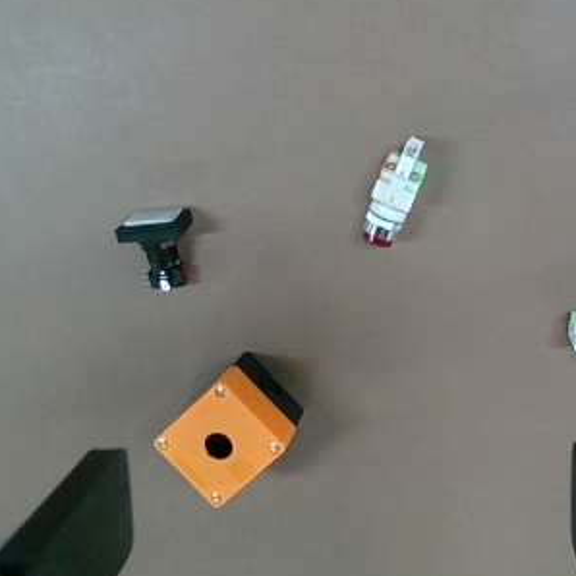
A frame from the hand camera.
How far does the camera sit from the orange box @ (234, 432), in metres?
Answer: About 0.556 metres
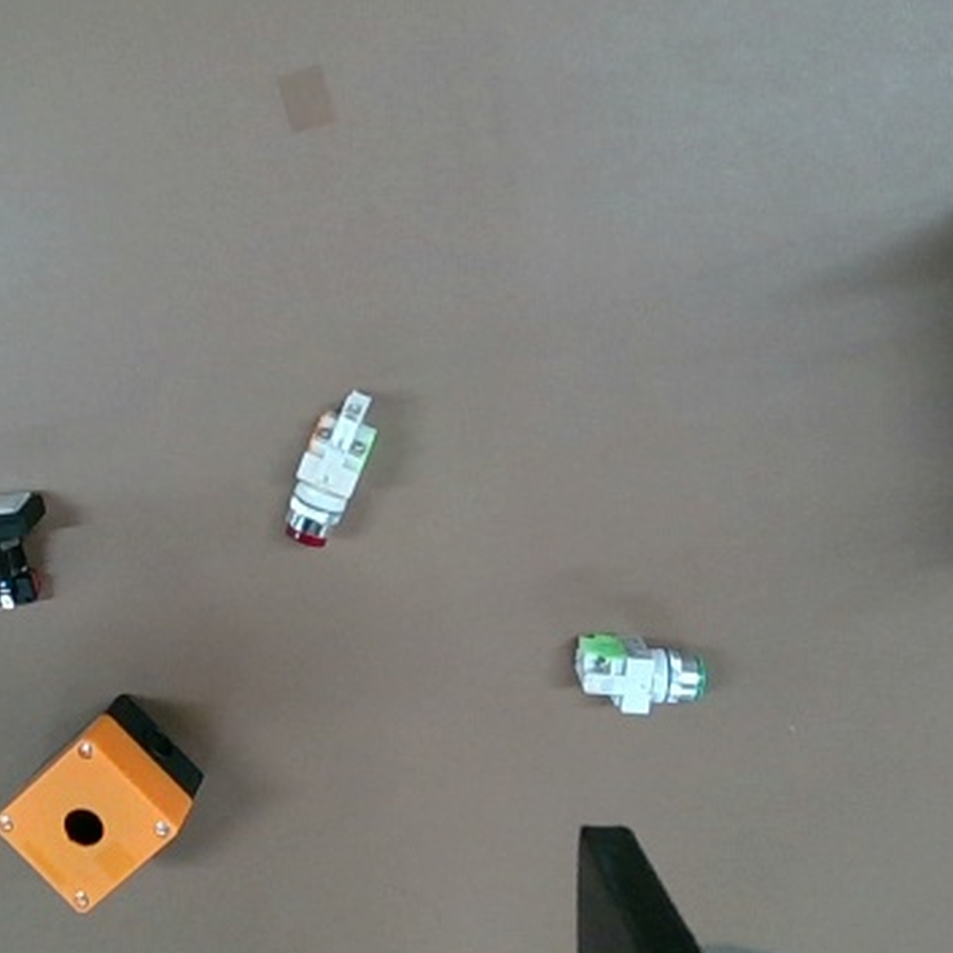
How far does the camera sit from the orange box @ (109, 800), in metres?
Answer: About 0.550 metres
